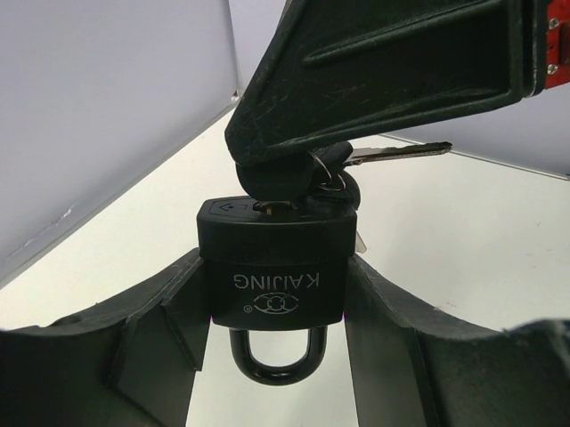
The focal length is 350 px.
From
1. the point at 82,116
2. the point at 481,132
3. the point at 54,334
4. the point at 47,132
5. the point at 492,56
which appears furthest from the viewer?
the point at 481,132

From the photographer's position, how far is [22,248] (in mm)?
462

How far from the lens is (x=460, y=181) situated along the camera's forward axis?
0.534 metres

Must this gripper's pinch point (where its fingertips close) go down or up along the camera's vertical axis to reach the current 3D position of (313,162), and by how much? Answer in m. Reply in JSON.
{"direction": "up", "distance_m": 0.035}

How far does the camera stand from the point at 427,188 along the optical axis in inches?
20.72

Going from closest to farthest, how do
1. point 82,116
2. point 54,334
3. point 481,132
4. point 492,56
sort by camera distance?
point 54,334
point 492,56
point 82,116
point 481,132

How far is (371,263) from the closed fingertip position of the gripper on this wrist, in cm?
30.3

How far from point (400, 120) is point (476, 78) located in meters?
0.022

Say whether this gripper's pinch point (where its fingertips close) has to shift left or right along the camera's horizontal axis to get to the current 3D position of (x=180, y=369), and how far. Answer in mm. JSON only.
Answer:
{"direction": "left", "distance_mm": 28}

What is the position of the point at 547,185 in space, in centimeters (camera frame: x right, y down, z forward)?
(39.2, -4.8, 52.3)

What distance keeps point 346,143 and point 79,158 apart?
0.492 meters

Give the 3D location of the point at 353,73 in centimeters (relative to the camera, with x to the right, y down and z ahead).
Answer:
(1.7, -3.9, 9.3)

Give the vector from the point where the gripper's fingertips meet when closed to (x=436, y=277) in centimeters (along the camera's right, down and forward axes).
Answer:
(18.0, 5.6, 26.3)

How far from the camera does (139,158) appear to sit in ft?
1.968

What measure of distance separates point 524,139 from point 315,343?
24.45 inches

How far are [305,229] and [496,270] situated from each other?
392mm

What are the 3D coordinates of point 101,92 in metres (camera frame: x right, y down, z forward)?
(-0.272, -0.181, 0.499)

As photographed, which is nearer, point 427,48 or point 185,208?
point 427,48

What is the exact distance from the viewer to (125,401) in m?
0.071

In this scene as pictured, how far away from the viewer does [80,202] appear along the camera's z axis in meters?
0.521

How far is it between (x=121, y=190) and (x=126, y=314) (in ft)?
1.741

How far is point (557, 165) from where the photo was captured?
1.936 feet

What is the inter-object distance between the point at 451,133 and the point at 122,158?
22.96 inches

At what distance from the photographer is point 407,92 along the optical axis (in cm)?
9.5

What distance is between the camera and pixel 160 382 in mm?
88

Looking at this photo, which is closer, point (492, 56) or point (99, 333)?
point (99, 333)
